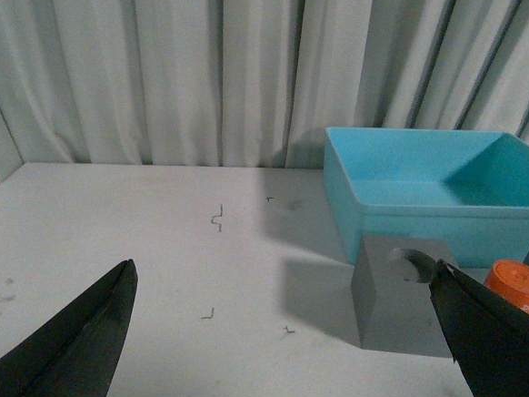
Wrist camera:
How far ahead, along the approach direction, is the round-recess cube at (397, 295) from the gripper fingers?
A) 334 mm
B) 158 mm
B
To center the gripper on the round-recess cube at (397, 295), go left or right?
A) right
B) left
A
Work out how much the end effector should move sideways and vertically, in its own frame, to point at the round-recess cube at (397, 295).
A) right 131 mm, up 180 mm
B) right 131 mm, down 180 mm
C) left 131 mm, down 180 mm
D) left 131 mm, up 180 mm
B
